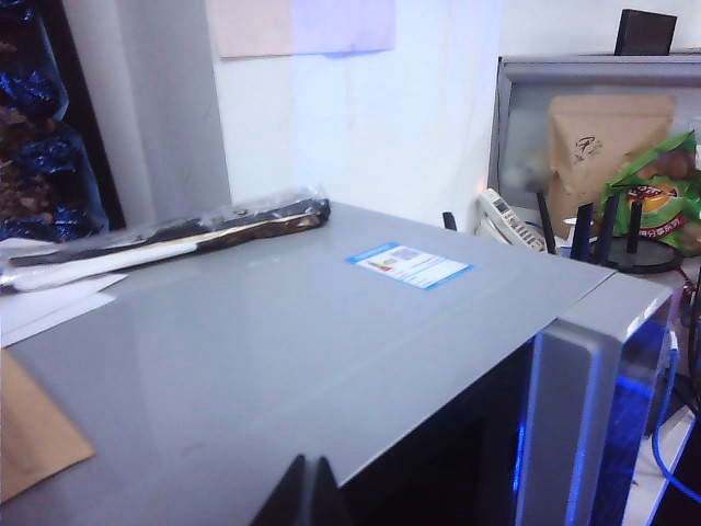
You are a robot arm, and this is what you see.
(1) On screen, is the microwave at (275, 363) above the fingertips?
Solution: yes
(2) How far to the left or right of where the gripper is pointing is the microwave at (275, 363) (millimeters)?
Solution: left by 26
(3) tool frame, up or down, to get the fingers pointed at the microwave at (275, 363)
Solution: down
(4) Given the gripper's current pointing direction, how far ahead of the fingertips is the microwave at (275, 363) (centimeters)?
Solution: 9.1
